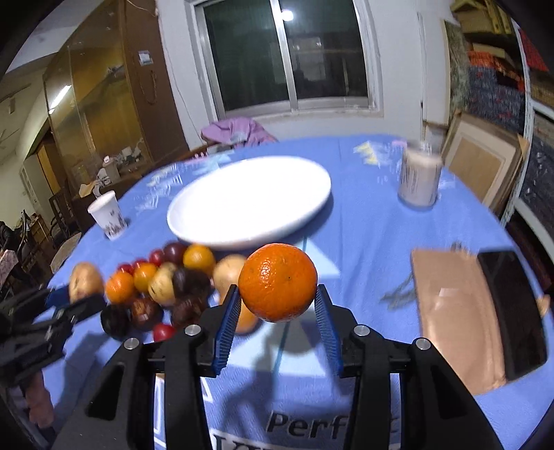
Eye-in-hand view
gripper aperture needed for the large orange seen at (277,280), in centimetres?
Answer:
roughly 4.3cm
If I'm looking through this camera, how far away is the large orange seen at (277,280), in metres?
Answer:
Approximately 0.108m.
